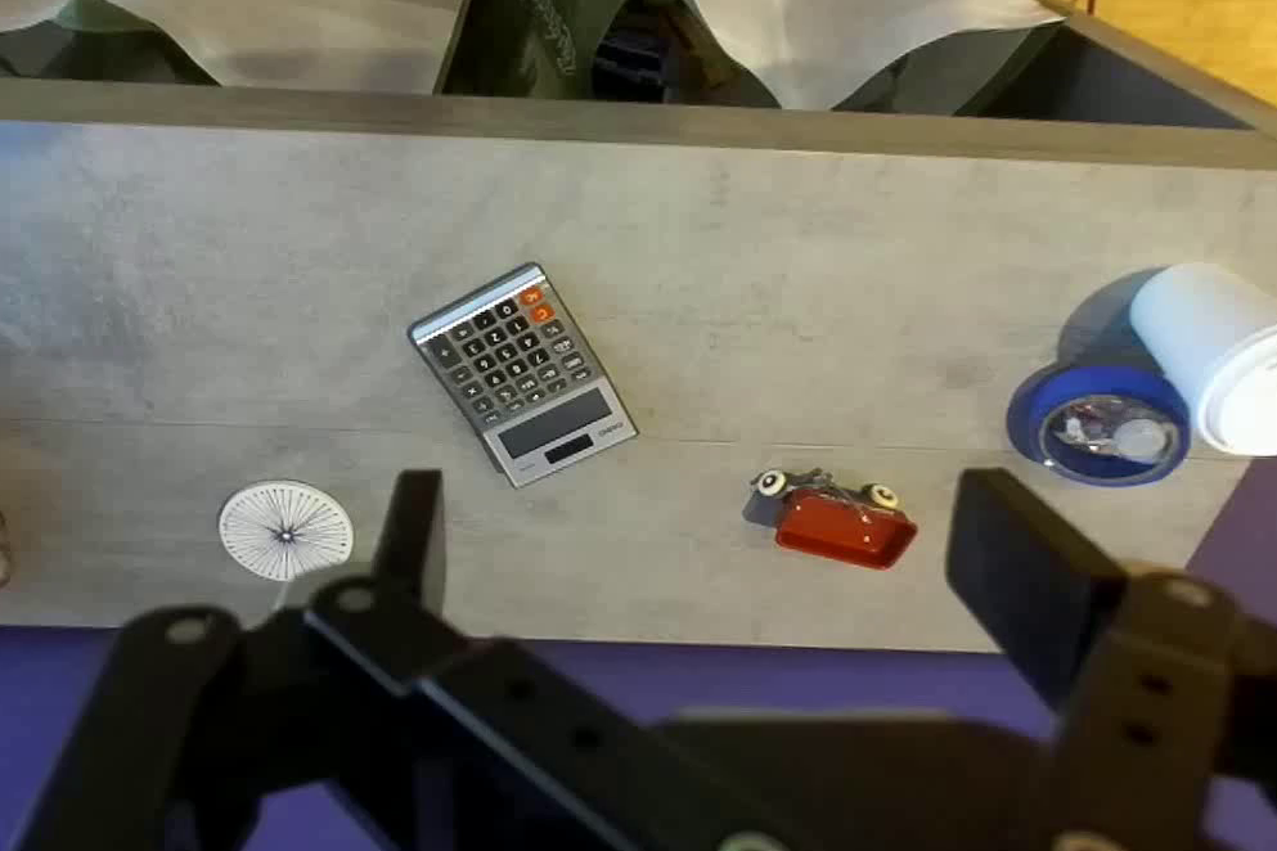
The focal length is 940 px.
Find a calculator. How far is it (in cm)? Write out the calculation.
Pixel: (506, 350)
Edges: (464, 415), (587, 342)
Size in the image = √((587 − 464)² + (415 − 342)²) = 143 px
Real size ≈ 10.2 cm
Depth = focal length × real size / size in the image = 940 × 10.2 / 143 = 67.0 cm
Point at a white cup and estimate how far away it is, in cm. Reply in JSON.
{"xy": [1242, 350], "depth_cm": 52.7}
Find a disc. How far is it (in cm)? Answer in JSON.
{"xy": [283, 521], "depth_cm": 73.4}
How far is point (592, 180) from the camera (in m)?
0.580
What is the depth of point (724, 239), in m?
0.602
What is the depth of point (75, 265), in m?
0.615
